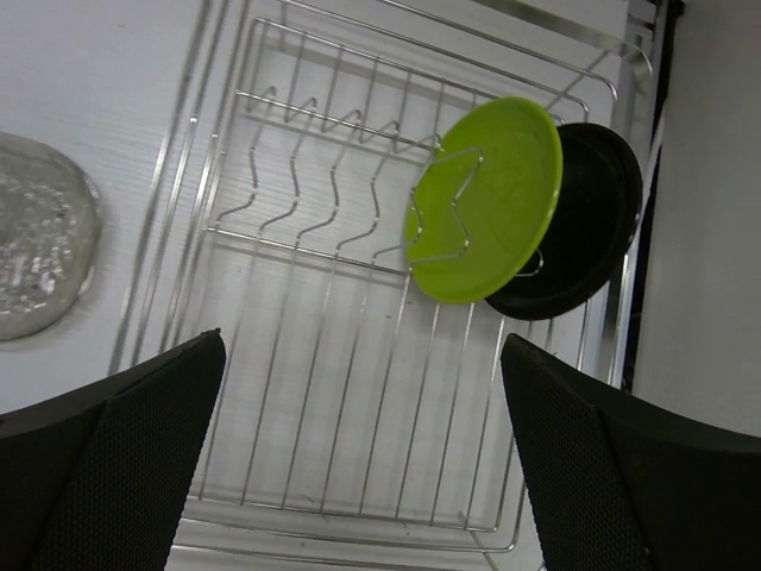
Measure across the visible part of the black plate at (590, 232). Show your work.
True size ≈ 13.3 cm
Edge pixels: (538, 319), (616, 134)
Size in the image = √((616 - 538)² + (319 - 134)²) = 201 px
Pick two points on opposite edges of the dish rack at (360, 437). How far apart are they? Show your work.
True size ≈ 41.6 cm
Edge pixels: (138, 248), (600, 335)
Size in the image = √((600 - 138)² + (335 - 248)²) = 470 px
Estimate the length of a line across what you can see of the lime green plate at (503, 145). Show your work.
True size ≈ 14.5 cm
Edge pixels: (432, 296), (538, 105)
Size in the image = √((538 - 432)² + (296 - 105)²) = 218 px
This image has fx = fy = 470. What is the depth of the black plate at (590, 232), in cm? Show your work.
Depth = focal length · true size / size in the image = 470 · 13.3 / 201 = 31.1 cm
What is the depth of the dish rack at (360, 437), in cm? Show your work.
Depth = focal length · true size / size in the image = 470 · 41.6 / 470 = 41.6 cm
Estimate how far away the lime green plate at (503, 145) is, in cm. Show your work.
Depth = focal length · true size / size in the image = 470 · 14.5 / 218 = 31.3 cm
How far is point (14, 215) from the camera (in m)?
0.331
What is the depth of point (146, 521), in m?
0.100
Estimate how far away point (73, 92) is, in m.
0.351
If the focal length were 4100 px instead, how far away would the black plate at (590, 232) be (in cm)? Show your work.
Depth = focal length · true size / size in the image = 4100 · 13.3 / 201 = 271.3 cm
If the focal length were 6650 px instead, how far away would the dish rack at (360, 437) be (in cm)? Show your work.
Depth = focal length · true size / size in the image = 6650 · 41.6 / 470 = 588.6 cm
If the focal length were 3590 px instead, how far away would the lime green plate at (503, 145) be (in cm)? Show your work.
Depth = focal length · true size / size in the image = 3590 · 14.5 / 218 = 238.8 cm
